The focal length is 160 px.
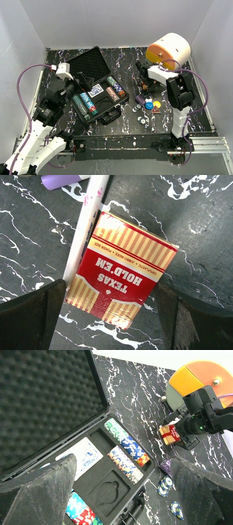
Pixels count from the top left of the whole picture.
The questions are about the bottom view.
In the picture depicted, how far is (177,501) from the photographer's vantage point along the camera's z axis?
0.489 metres

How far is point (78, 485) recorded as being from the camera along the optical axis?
35.0cm

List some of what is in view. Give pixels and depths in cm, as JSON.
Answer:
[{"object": "blue card deck", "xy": [79, 455], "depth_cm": 37.3}, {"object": "case", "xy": [39, 404], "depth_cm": 35.0}]

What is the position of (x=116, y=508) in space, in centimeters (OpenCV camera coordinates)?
(0.1, 16.5, 36.2)

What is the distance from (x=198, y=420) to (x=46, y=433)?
380 mm

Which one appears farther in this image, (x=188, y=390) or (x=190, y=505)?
(x=188, y=390)

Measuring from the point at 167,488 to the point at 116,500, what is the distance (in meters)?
0.193

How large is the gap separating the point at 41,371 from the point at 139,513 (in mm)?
410

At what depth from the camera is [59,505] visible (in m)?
0.113

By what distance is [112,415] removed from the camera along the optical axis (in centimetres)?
46.5

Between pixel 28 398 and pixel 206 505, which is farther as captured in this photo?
pixel 28 398

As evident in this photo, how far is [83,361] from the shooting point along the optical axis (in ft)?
1.328

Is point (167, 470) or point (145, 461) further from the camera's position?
point (167, 470)

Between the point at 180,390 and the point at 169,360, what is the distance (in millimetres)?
282

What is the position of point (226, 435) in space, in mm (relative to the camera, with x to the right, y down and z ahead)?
(549, -10, 744)

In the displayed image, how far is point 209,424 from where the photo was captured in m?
0.380

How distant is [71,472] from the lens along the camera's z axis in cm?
13.6

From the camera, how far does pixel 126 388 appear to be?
2.005ft
